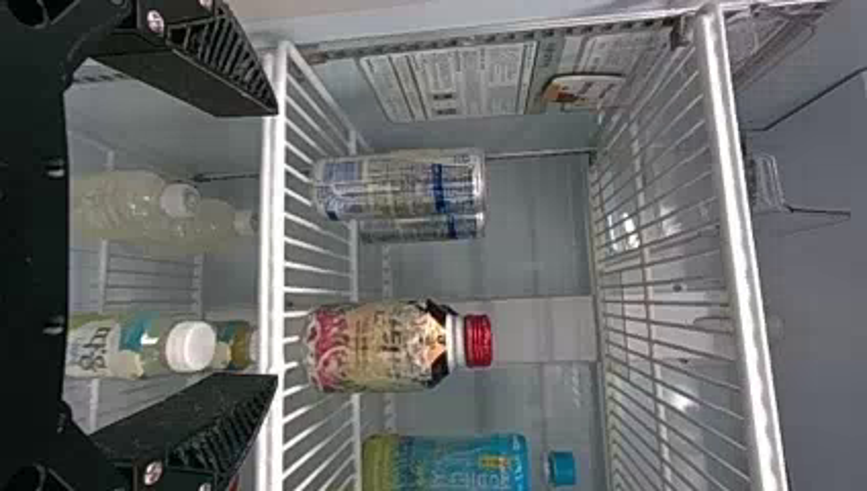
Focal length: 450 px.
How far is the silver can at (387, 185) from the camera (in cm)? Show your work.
Physical size: about 13.0 cm
Endpoints: (313, 189), (482, 180)
Size in pixels = sqrt((482 - 313)^2 + (189 - 180)^2) = 169 px
Distance from the camera = focal length * physical size / size in pixels = 450 * 13.0 / 169 = 34.6 cm
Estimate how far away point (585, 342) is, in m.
0.568
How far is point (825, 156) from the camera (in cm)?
43.9
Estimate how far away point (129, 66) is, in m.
0.119
